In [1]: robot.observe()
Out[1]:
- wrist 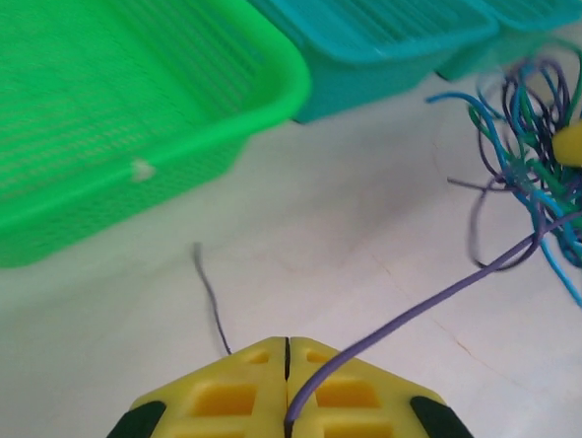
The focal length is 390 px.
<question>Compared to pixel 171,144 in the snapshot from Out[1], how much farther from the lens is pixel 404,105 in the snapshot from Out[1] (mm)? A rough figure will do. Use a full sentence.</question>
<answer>The front-to-back separation from pixel 171,144 in the snapshot from Out[1] back to pixel 404,105 in the snapshot from Out[1] is 268 mm.</answer>
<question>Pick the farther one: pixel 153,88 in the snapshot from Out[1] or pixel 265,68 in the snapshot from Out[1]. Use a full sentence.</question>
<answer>Comparing how far pixel 153,88 in the snapshot from Out[1] and pixel 265,68 in the snapshot from Out[1] are from the camera, the farther is pixel 153,88 in the snapshot from Out[1].</answer>
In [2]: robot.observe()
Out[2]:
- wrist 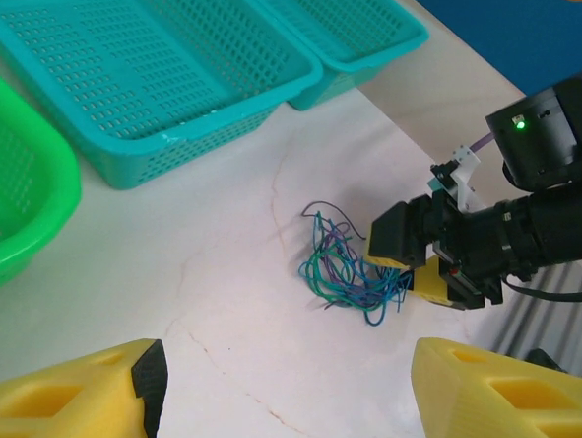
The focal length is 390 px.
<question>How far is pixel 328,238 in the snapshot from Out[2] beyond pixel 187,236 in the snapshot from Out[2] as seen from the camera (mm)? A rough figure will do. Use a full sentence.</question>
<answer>The front-to-back separation from pixel 187,236 in the snapshot from Out[2] back to pixel 328,238 in the snapshot from Out[2] is 61 mm.</answer>
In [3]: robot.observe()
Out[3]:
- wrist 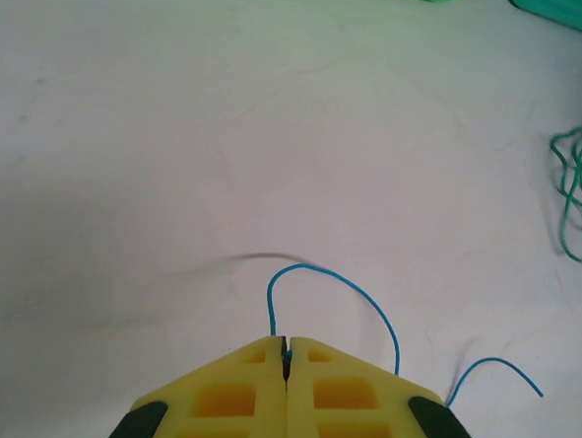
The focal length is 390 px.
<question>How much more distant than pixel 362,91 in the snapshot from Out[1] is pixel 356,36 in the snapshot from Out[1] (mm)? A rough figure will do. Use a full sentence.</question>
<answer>The range offset of pixel 356,36 in the snapshot from Out[1] beyond pixel 362,91 in the snapshot from Out[1] is 134 mm.</answer>
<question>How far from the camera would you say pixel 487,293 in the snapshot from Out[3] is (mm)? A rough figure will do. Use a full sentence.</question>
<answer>Looking through the camera, pixel 487,293 in the snapshot from Out[3] is about 251 mm away.</answer>
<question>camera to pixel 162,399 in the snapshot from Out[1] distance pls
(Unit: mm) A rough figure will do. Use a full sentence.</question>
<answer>Seen from the camera, pixel 162,399 in the snapshot from Out[1] lies at a depth of 65 mm.</answer>
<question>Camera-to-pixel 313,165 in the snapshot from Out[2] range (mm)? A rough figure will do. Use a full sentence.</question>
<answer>Measured from the camera, pixel 313,165 in the snapshot from Out[2] is 477 mm away.</answer>
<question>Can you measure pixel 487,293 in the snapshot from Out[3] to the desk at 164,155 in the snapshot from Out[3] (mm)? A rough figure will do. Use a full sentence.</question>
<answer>Measured in 3D, the distance from pixel 487,293 in the snapshot from Out[3] to the desk at 164,155 in the snapshot from Out[3] is 214 mm.</answer>
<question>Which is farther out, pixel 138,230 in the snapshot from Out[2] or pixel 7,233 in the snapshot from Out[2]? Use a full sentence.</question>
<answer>Comparing pixel 7,233 in the snapshot from Out[2] and pixel 138,230 in the snapshot from Out[2], the more distant object is pixel 138,230 in the snapshot from Out[2].</answer>
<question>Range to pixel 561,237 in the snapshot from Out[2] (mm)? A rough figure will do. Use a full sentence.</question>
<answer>The depth at pixel 561,237 in the snapshot from Out[2] is 273 mm.</answer>
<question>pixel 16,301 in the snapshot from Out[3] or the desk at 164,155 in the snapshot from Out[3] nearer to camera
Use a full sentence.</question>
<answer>Pixel 16,301 in the snapshot from Out[3] and the desk at 164,155 in the snapshot from Out[3] differ in depth, and the closer of them is pixel 16,301 in the snapshot from Out[3].</answer>
